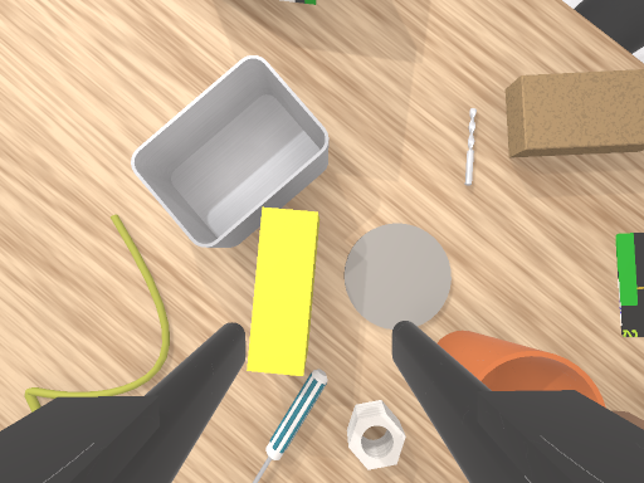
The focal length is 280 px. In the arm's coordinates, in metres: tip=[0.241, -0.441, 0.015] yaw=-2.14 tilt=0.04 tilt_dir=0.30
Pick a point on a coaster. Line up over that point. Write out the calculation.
Coaster: at (398, 276)
Where the gripper would land: (322, 304)
Offset right in the image ≈ 0.063 m
Offset up in the image ≈ 0.024 m
Image right, in the arm's axes = (cos(yaw), sin(yaw)) = (cos(-2.14), sin(-2.14)) = (-0.539, -0.842)
Image up, in the arm's axes = (-sin(yaw), cos(yaw)) = (0.842, -0.539)
Move = offset right × image right + offset up × image up = 0.063 × (-0.539, -0.842) + 0.024 × (0.842, -0.539) = (-0.014, -0.066) m
New position = tip + move = (0.241, -0.441) + (-0.014, -0.066) = (0.227, -0.507) m
Distance to move = √((-0.014)² + (-0.066)²) = 0.067 m
Already lined up (within 0.02 m)? 0.067 ≥ 0.02, so no
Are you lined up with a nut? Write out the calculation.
Nut: at (380, 447)
Where the gripper would land: (322, 304)
Offset right in the image ≈ 0.046 m
Offset up in the image ≈ -0.112 m
Image right, in the arm's axes = (cos(yaw), sin(yaw)) = (cos(-2.14), sin(-2.14)) = (-0.539, -0.842)
Image up, in the arm's axes = (-sin(yaw), cos(yaw)) = (0.842, -0.539)
Move = offset right × image right + offset up × image up = 0.046 × (-0.539, -0.842) + (-0.112) × (0.842, -0.539) = (-0.119, 0.022) m
New position = tip + move = (0.241, -0.441) + (-0.119, 0.022) = (0.122, -0.419) m
Distance to move = √((-0.119)² + 0.022²) = 0.121 m
Lined up (within 0.02 m)? 0.121 ≥ 0.02, so no
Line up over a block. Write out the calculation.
Block: at (283, 291)
Where the gripper would land: (322, 304)
Offset right in the image ≈ -0.025 m
Offset up in the image ≈ 0.018 m
Image right, in the arm's axes = (cos(yaw), sin(yaw)) = (cos(-2.14), sin(-2.14)) = (-0.539, -0.842)
Image up, in the arm's axes = (-sin(yaw), cos(yaw)) = (0.842, -0.539)
Move = offset right × image right + offset up × image up = -0.025 × (-0.539, -0.842) + 0.018 × (0.842, -0.539) = (0.029, 0.011) m
New position = tip + move = (0.241, -0.441) + (0.029, 0.011) = (0.270, -0.430) m
Distance to move = √(0.029² + 0.011²) = 0.031 m
Already lined up (within 0.02 m)? 0.031 ≥ 0.02, so no
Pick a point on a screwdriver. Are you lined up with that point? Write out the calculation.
Screwdriver: at (294, 418)
Where the gripper would land: (322, 304)
Offset right in the image ≈ -0.022 m
Offset up in the image ≈ -0.086 m
Image right, in the arm's axes = (cos(yaw), sin(yaw)) = (cos(-2.14), sin(-2.14)) = (-0.539, -0.842)
Image up, in the arm's axes = (-sin(yaw), cos(yaw)) = (0.842, -0.539)
Move = offset right × image right + offset up × image up = -0.022 × (-0.539, -0.842) + (-0.086) × (0.842, -0.539) = (-0.061, 0.065) m
New position = tip + move = (0.241, -0.441) + (-0.061, 0.065) = (0.180, -0.376) m
Distance to move = √((-0.061)² + 0.065²) = 0.089 m
Lined up (within 0.02 m)? 0.089 ≥ 0.02, so no
